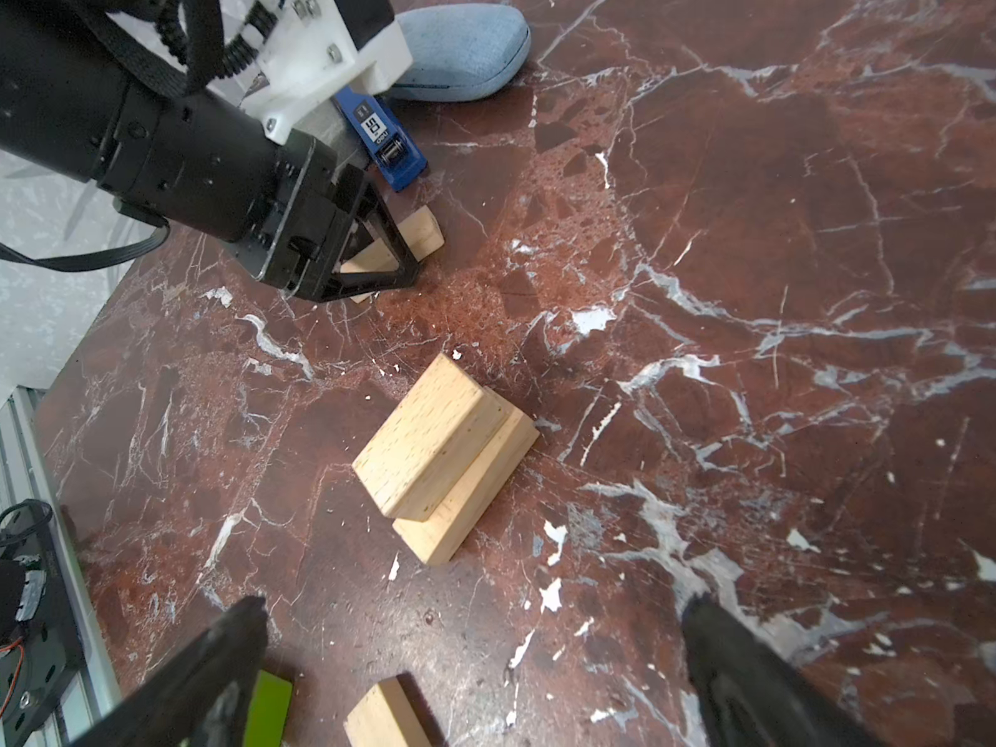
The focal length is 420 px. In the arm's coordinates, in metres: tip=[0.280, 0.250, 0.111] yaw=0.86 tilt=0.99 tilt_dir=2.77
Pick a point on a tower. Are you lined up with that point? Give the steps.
Tower: pixel (437, 452)
Going straight down, the gripper lands at: (575, 602)
Error right in the image ≈ -0.034 m
Error up in the image ≈ 0.051 m
Image right, in the arm's axes = (cos(yaw), sin(yaw)) = (cos(0.86), sin(0.86)) = (0.652, 0.758)
Image up, in the arm's axes = (-sin(yaw), cos(yaw)) = (-0.758, 0.652)
Move = error right * image right + error up * image up = -0.034 * (0.652, 0.758) + 0.051 * (-0.758, 0.652) = (-0.061, 0.007) m
Goal = tip + move = (0.280, 0.250) + (-0.061, 0.007) = (0.219, 0.257) m
Length of the move = sqrt((-0.061)^2 + 0.007^2) = 0.061 m
Lined up (within 0.02 m)? 0.061 >= 0.02, so no
